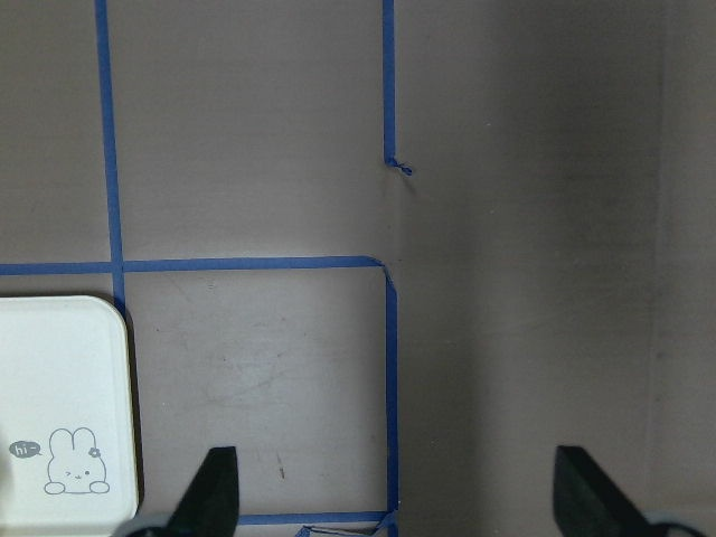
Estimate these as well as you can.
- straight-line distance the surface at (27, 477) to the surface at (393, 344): 36 cm
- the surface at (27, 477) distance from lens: 47 cm
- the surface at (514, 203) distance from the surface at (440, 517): 30 cm
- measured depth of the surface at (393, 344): 47 cm
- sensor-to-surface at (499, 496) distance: 48 cm
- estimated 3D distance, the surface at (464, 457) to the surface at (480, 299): 15 cm
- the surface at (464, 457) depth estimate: 48 cm
